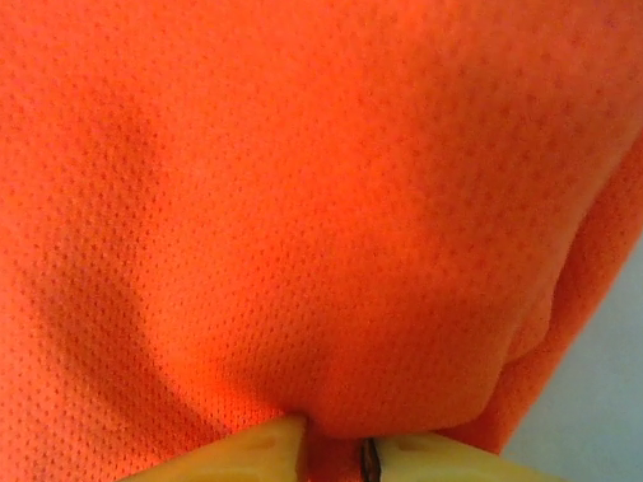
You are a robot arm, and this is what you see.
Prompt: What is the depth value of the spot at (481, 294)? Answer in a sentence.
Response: The camera is separated from the spot at (481, 294) by 6.9 cm.

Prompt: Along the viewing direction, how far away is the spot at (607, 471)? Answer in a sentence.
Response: The spot at (607, 471) appears at a camera distance of 7.8 cm.

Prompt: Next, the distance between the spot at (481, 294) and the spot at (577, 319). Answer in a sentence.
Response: The direct distance between the spot at (481, 294) and the spot at (577, 319) works out to 2.1 cm.

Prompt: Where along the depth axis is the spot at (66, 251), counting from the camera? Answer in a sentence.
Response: The z-distance from the camera to the spot at (66, 251) is 7.8 cm.

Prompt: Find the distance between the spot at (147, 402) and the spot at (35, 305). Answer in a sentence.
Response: The actual distance between the spot at (147, 402) and the spot at (35, 305) is close to 2.4 cm.

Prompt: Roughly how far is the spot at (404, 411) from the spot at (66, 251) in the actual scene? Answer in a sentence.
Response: A string stretched from the spot at (404, 411) to the spot at (66, 251) would measure 5.8 cm.

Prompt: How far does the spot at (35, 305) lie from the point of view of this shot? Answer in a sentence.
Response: The spot at (35, 305) lies at roughly 8.0 cm from the camera.

